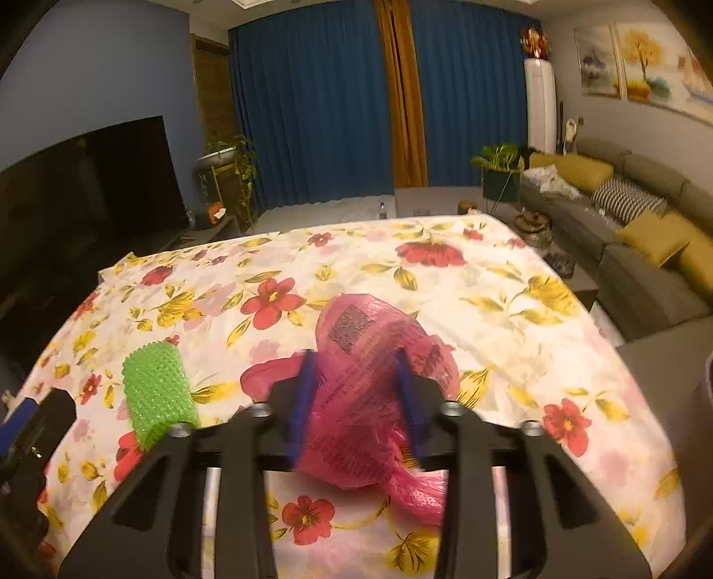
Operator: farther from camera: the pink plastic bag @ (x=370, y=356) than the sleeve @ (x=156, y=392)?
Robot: No
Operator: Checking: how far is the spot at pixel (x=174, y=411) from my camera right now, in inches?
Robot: Depth: 5.6 in.
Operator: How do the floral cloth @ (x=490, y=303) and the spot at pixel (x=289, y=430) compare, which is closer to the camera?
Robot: The spot at pixel (x=289, y=430), it seems.
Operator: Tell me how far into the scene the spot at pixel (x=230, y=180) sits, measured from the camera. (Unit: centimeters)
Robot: 183.8 cm, roughly.
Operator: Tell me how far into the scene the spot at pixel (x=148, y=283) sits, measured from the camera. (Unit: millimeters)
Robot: That's 359 mm.
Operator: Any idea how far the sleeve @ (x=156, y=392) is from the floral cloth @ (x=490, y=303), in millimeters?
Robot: About 290 mm.
